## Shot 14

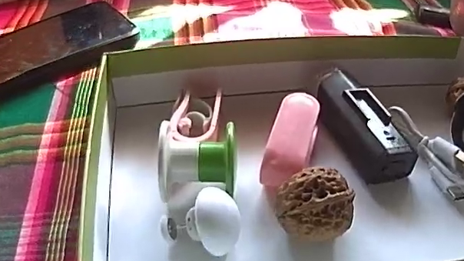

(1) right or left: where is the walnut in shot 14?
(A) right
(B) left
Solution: A
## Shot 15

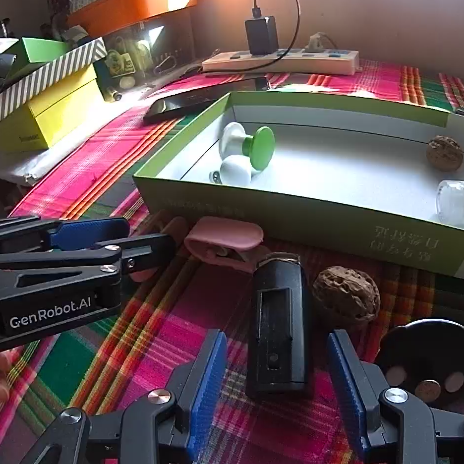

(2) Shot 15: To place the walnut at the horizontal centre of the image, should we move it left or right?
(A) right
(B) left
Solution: B
